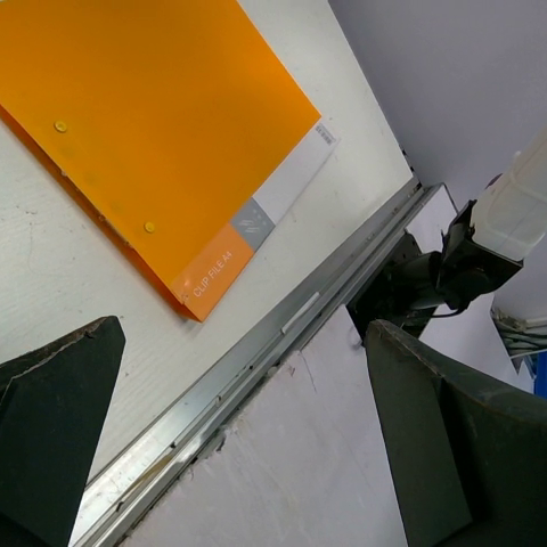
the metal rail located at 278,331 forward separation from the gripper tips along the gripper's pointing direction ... 0.138 metres
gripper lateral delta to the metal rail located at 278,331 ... right 0.023 metres
